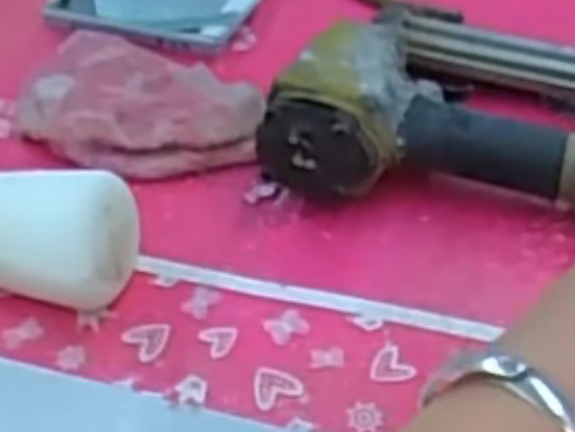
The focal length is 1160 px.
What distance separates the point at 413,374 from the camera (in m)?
0.53

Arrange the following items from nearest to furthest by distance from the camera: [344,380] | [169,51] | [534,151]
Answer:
[344,380] < [534,151] < [169,51]

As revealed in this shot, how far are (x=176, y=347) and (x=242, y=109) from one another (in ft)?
0.50

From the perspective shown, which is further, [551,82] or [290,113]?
[551,82]

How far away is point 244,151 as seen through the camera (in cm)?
63.3

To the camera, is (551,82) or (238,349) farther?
(551,82)

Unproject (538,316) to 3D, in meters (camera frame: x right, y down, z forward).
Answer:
(0.072, 0.029, 0.345)

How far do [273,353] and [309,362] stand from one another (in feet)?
0.06

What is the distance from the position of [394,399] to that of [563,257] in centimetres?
12.6

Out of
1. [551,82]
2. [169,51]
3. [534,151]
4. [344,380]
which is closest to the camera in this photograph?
[344,380]

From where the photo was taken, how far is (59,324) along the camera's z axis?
556mm

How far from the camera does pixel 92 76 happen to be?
2.201ft

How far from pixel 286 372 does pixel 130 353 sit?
0.07 meters

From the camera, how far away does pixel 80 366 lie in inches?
21.17

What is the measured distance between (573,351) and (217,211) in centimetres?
30.2

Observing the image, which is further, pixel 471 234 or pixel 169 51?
pixel 169 51

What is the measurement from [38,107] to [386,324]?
24.1 centimetres

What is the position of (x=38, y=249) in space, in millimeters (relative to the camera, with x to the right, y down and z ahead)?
(-115, 15, 535)

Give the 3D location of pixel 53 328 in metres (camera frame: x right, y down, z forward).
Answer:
(-0.112, 0.054, 0.555)

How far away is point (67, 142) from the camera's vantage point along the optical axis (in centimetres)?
63.8

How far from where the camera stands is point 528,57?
2.169ft

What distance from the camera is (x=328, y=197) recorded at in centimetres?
59.9

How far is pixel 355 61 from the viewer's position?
0.59 meters
